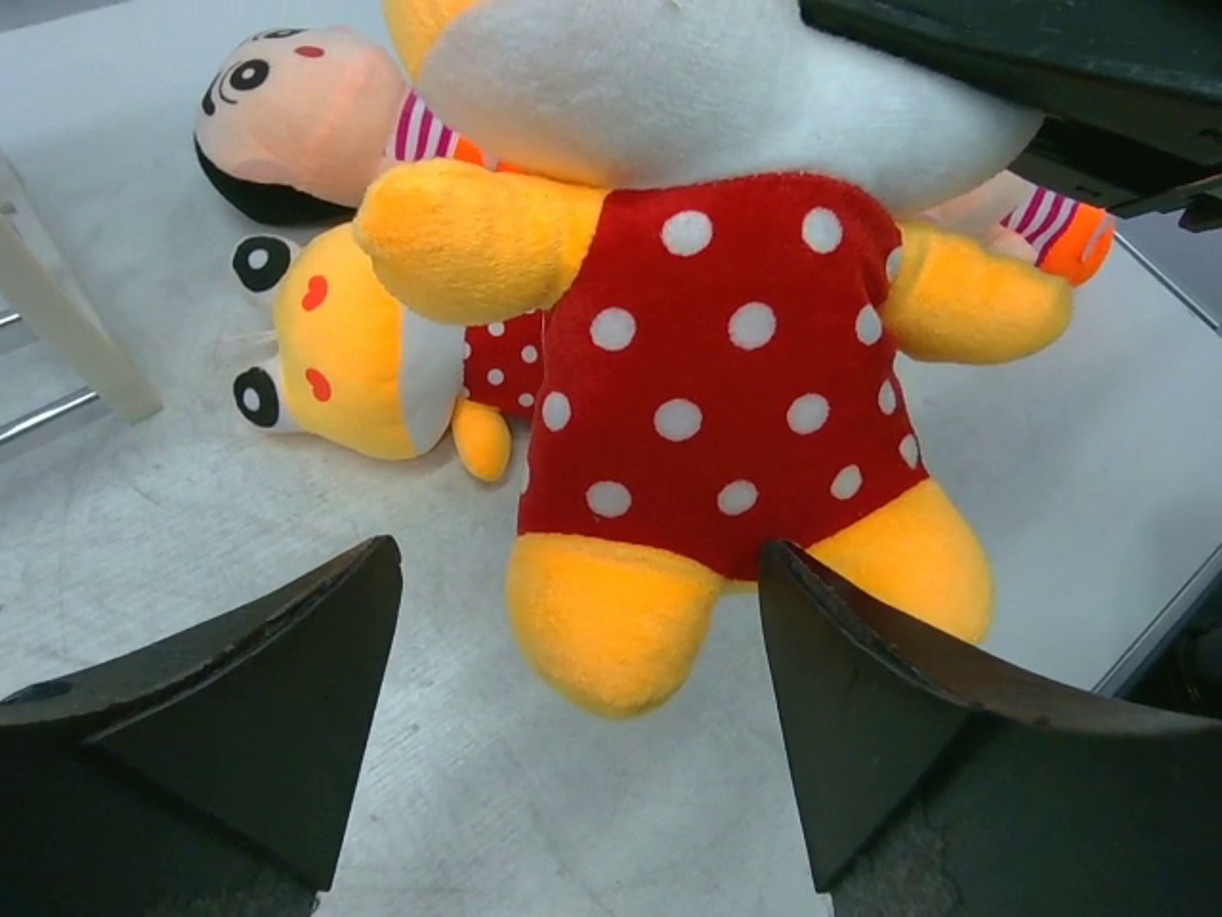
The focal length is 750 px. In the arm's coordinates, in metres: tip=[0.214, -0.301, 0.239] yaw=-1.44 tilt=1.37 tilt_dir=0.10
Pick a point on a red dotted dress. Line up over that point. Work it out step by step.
Red dotted dress: at (722, 411)
Going straight down, the gripper lands at: (581, 553)
Offset right in the picture ≈ 0.020 m
Offset up in the picture ≈ 0.017 m
Picture right, in the arm's axes = (cos(yaw), sin(yaw)) = (cos(-1.44), sin(-1.44)) = (0.130, -0.991)
Picture up, in the arm's axes = (-sin(yaw), cos(yaw)) = (0.991, 0.130)
Move = offset right × picture right + offset up × picture up = 0.020 × (0.130, -0.991) + 0.017 × (0.991, 0.130) = (0.019, -0.018) m
Goal = tip + move = (0.214, -0.301) + (0.019, -0.018) = (0.233, -0.319) m
Distance to move = √(0.019² + (-0.018)²) = 0.026 m
Lined up already (within 0.02 m)? 0.026 ≥ 0.02, so no
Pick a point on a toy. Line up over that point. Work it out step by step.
Toy: at (371, 377)
Going straight down, the gripper lands at: (581, 553)
Offset right in the picture ≈ -0.076 m
Offset up in the picture ≈ 0.130 m
Picture right, in the arm's axes = (cos(yaw), sin(yaw)) = (cos(-1.44), sin(-1.44)) = (0.130, -0.991)
Picture up, in the arm's axes = (-sin(yaw), cos(yaw)) = (0.991, 0.130)
Move = offset right × picture right + offset up × picture up = -0.076 × (0.130, -0.991) + 0.130 × (0.991, 0.130) = (0.119, 0.092) m
Goal = tip + move = (0.214, -0.301) + (0.119, 0.092) = (0.333, -0.209) m
Distance to move = √(0.119² + 0.092²) = 0.150 m
Lined up already (within 0.02 m)? 0.150 ≥ 0.02, so no
